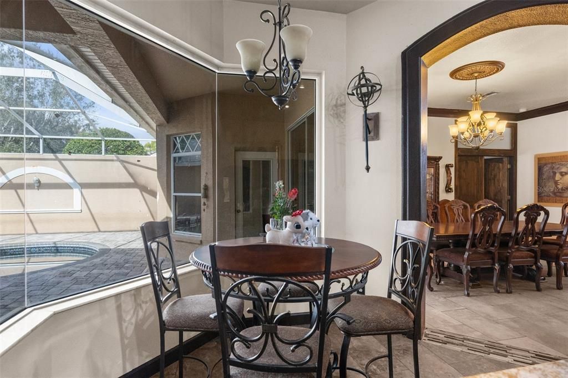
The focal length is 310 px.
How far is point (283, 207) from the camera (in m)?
1.933
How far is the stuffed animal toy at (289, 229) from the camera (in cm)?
170.2
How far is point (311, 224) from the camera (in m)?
1.754
